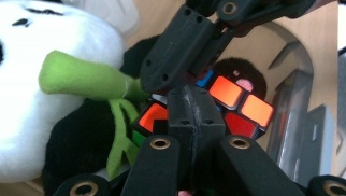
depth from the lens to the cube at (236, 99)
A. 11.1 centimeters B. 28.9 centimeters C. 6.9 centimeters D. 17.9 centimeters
A.
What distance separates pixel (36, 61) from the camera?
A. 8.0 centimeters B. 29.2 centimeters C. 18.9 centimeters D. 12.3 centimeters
D.
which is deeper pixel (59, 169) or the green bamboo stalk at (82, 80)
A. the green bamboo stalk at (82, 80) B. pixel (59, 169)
B.
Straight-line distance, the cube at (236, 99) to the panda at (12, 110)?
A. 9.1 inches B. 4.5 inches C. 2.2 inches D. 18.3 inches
B.
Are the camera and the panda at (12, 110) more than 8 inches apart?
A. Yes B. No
B.
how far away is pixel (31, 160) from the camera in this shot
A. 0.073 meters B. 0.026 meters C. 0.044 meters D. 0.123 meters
D.
